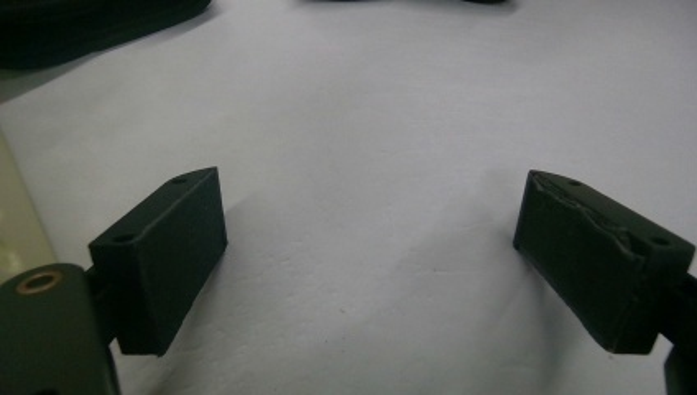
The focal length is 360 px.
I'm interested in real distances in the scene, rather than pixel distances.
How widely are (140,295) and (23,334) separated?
0.016 meters

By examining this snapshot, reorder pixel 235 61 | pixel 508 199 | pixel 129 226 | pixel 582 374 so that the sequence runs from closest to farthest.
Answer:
pixel 129 226 → pixel 582 374 → pixel 508 199 → pixel 235 61

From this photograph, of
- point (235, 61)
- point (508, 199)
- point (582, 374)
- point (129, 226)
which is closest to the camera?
point (129, 226)

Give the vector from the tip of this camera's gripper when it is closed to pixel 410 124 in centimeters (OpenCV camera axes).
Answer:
(1.0, -3.0, 0.4)

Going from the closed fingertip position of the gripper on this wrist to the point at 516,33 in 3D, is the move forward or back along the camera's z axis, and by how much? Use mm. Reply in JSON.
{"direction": "forward", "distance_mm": 23}

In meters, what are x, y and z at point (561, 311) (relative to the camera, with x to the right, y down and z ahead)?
(0.055, 0.030, 0.091)

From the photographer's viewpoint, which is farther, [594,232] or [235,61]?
[235,61]

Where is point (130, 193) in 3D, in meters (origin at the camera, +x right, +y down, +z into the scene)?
(-0.064, -0.001, 0.104)

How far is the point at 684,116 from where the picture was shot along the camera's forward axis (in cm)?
11.9

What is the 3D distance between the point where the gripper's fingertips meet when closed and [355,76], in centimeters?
5.1

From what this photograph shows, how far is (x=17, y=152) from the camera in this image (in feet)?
0.361

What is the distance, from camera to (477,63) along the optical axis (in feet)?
0.421

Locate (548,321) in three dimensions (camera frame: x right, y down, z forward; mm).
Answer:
(51, 32, 90)

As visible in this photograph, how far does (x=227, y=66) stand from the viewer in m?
0.126

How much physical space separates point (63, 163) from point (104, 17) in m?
0.055

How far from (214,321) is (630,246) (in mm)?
90

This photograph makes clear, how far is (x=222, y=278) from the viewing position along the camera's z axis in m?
0.094

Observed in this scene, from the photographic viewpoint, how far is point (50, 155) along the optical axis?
0.110 metres

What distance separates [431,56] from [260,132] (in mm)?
68

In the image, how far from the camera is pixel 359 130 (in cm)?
11.5

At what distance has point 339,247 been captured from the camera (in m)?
0.098

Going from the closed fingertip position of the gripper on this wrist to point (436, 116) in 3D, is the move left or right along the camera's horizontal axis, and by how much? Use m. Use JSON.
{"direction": "right", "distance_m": 0.019}

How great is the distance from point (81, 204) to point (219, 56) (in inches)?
2.61

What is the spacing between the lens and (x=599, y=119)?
0.118 meters

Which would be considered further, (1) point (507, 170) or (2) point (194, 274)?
(1) point (507, 170)

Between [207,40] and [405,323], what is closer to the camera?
[405,323]

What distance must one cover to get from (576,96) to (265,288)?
0.395 ft
